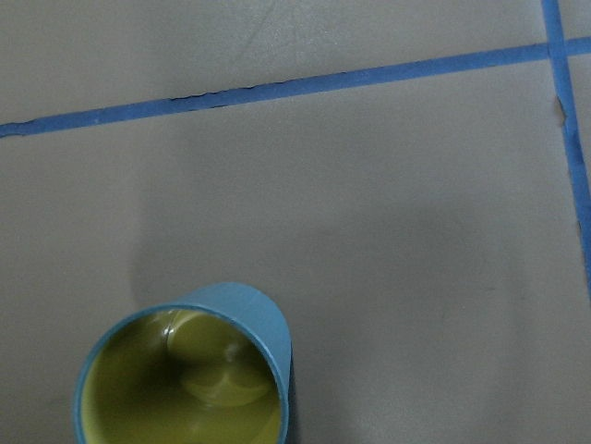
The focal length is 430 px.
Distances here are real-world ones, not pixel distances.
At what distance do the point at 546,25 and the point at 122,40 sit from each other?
263 mm

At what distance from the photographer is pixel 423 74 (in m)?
0.262

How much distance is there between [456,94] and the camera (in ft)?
0.855

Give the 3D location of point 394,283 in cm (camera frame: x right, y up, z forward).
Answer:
(5.9, -3.8, 25.8)

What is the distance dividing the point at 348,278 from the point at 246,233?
0.068m

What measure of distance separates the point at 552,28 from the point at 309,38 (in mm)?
149

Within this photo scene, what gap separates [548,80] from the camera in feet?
0.850

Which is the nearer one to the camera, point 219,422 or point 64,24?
point 219,422

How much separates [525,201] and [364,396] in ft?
0.500

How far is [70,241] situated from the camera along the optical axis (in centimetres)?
26.6

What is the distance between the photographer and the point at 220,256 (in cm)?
26.2

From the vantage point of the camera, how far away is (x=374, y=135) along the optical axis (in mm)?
261

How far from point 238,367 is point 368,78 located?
0.633ft

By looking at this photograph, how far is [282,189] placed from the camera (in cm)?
26.2

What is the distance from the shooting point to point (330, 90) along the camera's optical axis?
263 mm

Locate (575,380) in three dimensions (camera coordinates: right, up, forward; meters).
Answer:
(0.166, -0.095, 0.253)

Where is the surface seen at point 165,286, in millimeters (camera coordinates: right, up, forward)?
(-81, -40, 263)

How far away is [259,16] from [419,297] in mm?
199

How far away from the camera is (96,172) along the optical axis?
0.874ft
